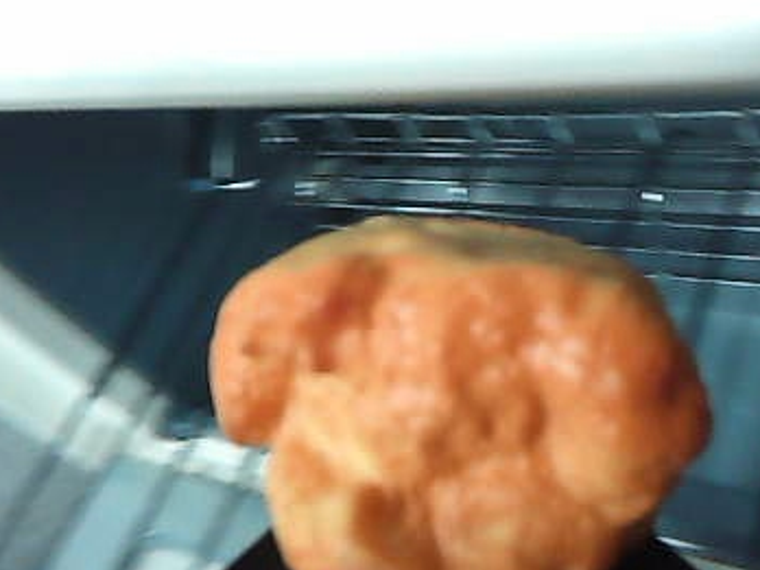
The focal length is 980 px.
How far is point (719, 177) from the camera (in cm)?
28.0
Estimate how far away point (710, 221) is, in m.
0.276
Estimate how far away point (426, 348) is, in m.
0.086
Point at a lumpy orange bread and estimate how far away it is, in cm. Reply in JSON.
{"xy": [475, 398], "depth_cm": 8.5}
